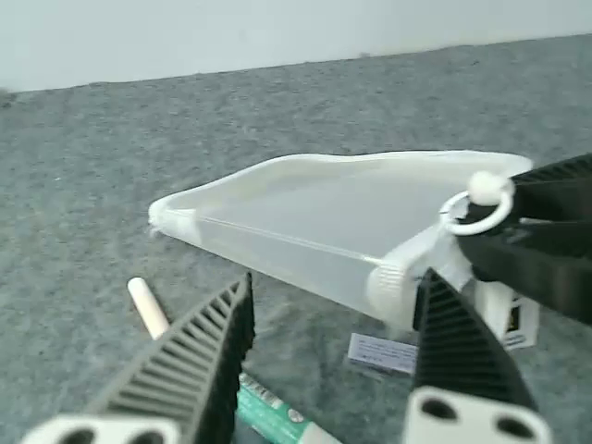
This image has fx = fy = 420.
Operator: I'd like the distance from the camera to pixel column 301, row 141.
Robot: 385 millimeters.
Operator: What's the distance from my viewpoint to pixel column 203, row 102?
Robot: 423 millimeters.
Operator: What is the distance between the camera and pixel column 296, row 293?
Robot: 278 millimeters.
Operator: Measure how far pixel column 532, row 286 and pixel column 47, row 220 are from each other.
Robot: 321 millimeters.
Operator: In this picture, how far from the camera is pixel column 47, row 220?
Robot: 315 millimeters.
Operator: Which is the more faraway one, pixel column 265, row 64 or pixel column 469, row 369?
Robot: Pixel column 265, row 64.
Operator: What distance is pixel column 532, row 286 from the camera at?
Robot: 119 millimeters.
